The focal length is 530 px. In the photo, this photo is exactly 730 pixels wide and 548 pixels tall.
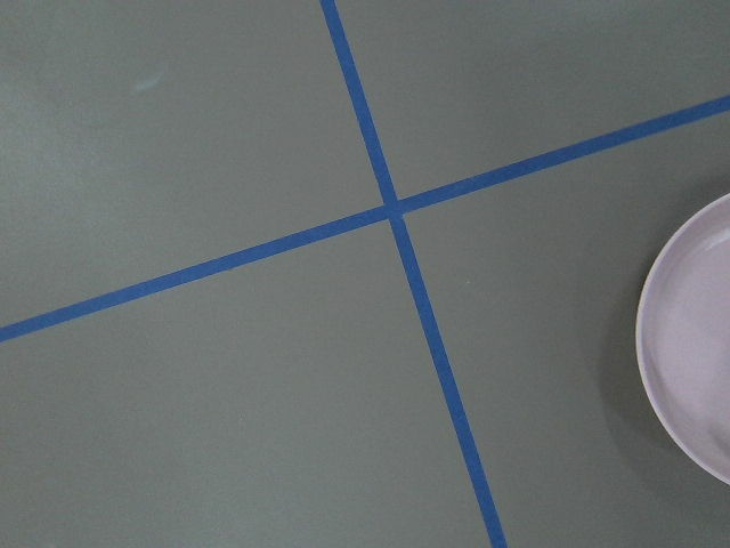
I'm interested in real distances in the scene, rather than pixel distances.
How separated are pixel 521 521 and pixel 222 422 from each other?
21.6cm

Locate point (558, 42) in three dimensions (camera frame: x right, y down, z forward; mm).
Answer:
(135, -162, 368)

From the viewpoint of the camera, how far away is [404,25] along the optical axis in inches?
14.78

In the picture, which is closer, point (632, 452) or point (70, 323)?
point (632, 452)

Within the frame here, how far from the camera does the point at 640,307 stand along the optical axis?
1.087 feet

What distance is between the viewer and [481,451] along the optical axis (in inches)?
14.24

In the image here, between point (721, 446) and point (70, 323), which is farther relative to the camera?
point (70, 323)

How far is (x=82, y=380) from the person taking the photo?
1.252 ft

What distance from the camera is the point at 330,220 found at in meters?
0.374

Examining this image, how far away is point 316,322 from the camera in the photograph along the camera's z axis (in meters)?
0.372

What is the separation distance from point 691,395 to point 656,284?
78 millimetres

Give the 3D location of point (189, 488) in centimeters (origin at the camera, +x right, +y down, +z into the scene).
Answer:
(-12.4, 15.0, 37.4)

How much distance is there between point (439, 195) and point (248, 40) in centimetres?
17.8

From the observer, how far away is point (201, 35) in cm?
38.5

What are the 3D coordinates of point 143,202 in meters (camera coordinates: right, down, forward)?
(-0.161, -0.053, 0.383)

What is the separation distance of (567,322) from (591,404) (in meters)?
0.057

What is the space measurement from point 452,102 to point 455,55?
3.3 centimetres

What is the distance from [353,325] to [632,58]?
0.877ft

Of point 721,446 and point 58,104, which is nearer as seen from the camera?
point 721,446

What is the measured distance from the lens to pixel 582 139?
365 mm

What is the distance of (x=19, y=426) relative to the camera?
384 millimetres
